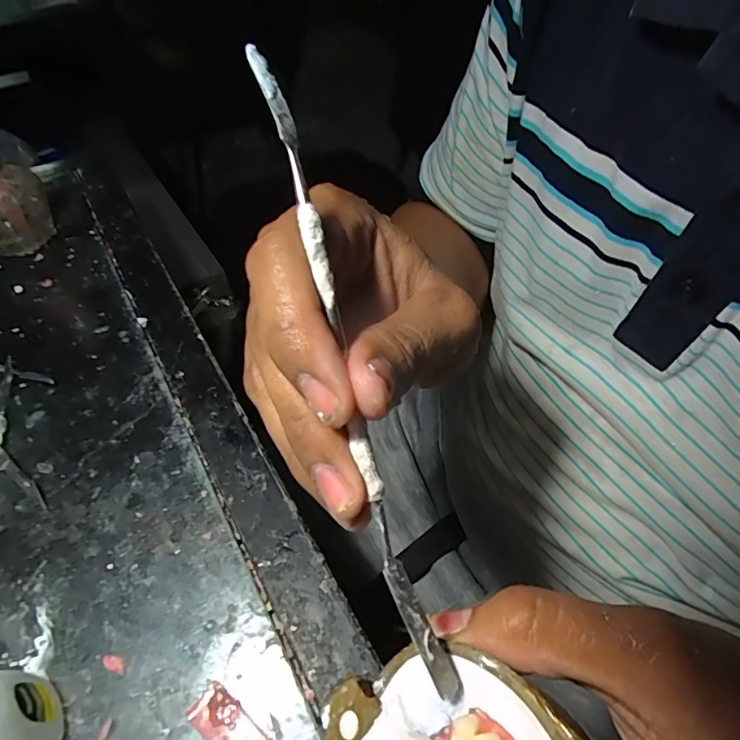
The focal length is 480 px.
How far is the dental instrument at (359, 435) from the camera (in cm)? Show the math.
Edges: (247, 45), (443, 698)
True span ~ 18.7 cm
Span in pixels = sqrt((443 - 247)**2 + (698 - 45)**2) = 682 px
Distance = focal length * true span / span in pixels = 480 * 18.7 / 682 = 13.2 cm
